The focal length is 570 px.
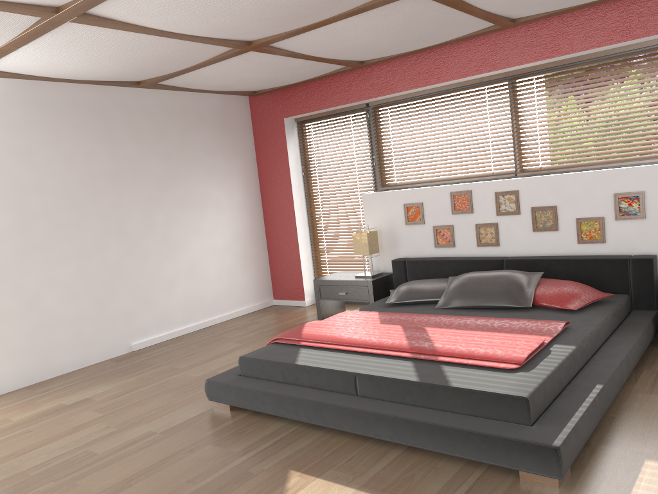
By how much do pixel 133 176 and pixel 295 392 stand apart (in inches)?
121

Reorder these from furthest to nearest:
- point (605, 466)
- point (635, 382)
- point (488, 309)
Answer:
point (488, 309), point (635, 382), point (605, 466)

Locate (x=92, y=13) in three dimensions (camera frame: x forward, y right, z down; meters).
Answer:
(3.13, -1.30, -1.28)

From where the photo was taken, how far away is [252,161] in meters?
6.54

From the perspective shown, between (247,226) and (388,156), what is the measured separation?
5.99 ft

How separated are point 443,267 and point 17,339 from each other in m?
3.54

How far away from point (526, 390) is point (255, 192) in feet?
15.0

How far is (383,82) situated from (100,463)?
400cm

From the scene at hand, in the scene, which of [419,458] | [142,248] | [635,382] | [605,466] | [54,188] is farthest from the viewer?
[142,248]

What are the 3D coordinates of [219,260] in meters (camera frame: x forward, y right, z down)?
(6.13, -1.18, 0.15)

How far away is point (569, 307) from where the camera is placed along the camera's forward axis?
374 centimetres

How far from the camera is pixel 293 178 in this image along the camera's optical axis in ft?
20.8

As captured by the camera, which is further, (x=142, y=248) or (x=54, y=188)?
(x=142, y=248)

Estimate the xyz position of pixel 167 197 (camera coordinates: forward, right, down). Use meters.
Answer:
(5.63, -1.60, -0.49)

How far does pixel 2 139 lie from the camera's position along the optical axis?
14.6 ft

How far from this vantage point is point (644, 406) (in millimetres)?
2945

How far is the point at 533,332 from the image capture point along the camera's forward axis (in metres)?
3.30

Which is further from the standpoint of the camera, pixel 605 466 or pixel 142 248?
pixel 142 248

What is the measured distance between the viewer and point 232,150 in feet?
20.7

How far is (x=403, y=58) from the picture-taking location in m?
5.23

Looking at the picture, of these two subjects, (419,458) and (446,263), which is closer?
(419,458)

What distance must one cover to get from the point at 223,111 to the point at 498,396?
467 cm

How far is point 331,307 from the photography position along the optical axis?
574cm
